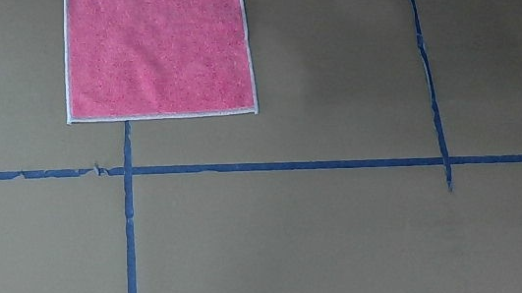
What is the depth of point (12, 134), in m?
0.849
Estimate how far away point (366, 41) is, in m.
0.924
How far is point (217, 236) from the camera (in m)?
0.807
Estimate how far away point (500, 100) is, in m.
0.891
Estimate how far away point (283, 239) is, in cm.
81.1
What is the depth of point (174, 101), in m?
0.873
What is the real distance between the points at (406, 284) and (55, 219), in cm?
42.0
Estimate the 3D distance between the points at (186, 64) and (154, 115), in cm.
8.4
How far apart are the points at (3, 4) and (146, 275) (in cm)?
41.3
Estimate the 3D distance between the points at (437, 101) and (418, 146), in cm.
7.1
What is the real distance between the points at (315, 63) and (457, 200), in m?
0.246
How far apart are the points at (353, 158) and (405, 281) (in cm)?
15.6
